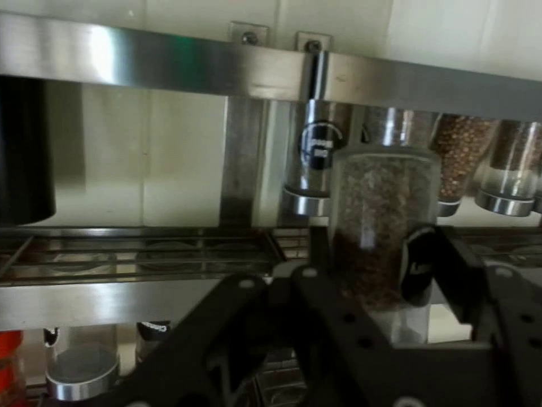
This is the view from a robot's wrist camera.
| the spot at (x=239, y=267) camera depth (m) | 0.272 |
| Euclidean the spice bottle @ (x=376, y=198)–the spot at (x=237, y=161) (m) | 0.171 |
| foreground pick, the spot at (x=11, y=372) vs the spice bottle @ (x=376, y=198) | spice bottle @ (x=376, y=198) |
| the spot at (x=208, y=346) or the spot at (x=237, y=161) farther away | spot at (x=237, y=161) |
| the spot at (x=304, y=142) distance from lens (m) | 0.261 |
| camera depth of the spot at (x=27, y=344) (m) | 0.312 |
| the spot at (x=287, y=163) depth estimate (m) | 0.280 |
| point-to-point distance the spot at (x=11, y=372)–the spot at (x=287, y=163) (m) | 0.226 |
